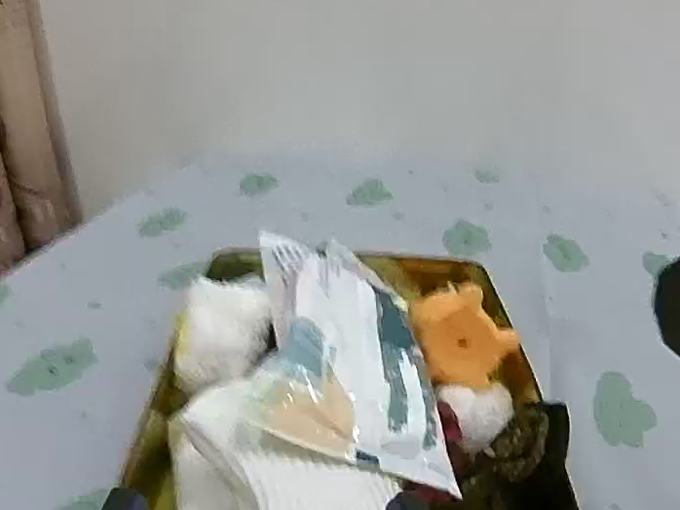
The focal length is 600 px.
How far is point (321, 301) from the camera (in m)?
0.255
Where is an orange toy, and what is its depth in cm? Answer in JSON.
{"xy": [461, 339], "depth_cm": 28.9}
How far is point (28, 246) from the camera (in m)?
0.871
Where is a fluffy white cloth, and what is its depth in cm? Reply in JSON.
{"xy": [223, 334], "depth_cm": 28.6}
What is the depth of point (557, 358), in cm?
35.7
